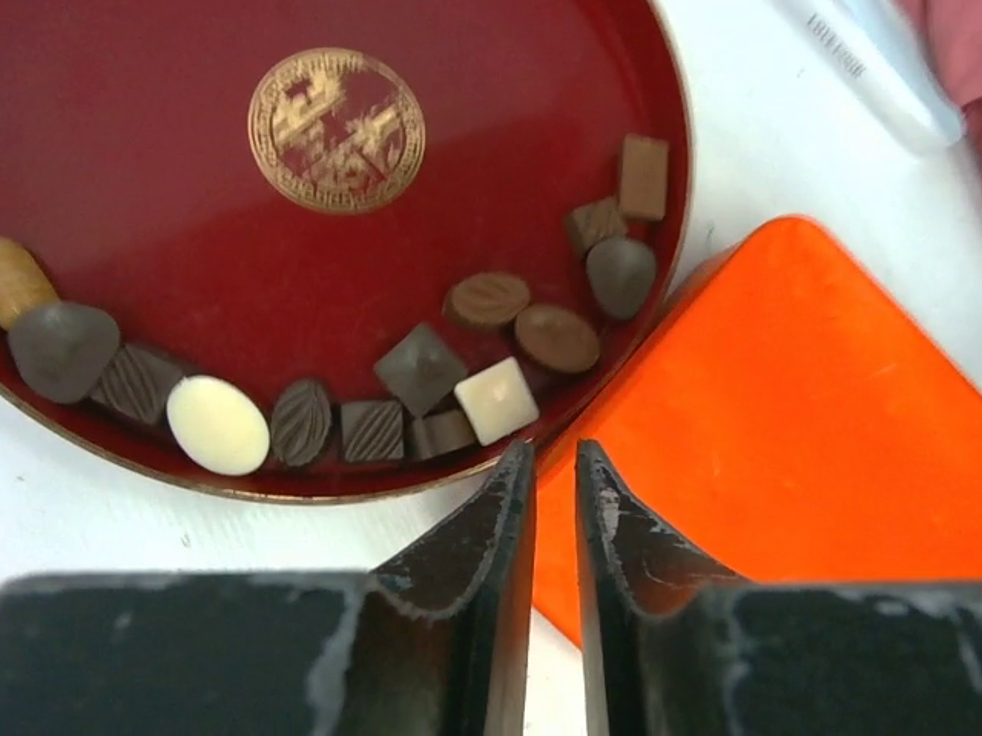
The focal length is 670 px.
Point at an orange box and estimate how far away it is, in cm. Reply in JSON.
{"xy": [794, 428], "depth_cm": 25.2}
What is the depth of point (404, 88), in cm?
28.3
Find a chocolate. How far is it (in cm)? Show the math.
Pixel: (62, 336)
Endpoints: (32, 390), (84, 305)
Apparent span = sqrt((84 - 32)^2 + (390 - 305)^2) = 100 px
Real span ≈ 3.3 cm
Depth = focal length * real span / apparent span = 670 * 3.3 / 100 = 22.1 cm
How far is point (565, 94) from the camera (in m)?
0.302
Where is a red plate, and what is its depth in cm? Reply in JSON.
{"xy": [89, 144], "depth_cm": 24.6}
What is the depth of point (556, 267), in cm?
29.1
